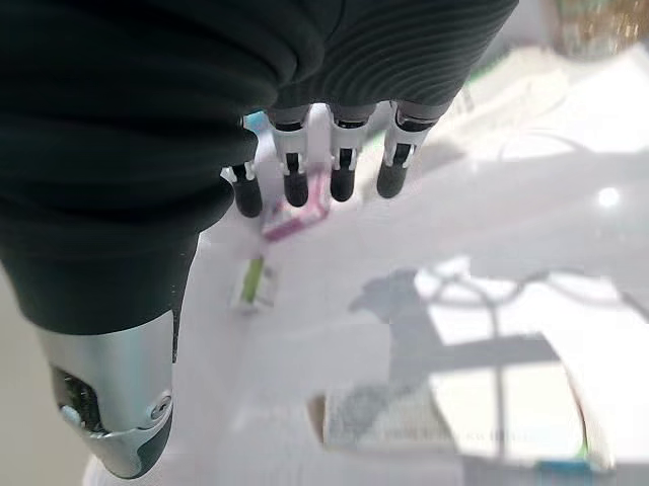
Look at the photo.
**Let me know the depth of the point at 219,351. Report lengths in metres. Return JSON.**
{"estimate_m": 0.293}

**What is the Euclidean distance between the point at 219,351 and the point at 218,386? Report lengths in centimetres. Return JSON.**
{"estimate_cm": 3.0}

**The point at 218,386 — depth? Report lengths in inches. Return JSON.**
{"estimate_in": 10.9}

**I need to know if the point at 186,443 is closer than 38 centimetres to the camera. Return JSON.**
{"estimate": true}

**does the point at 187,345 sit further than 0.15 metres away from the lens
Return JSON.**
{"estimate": true}

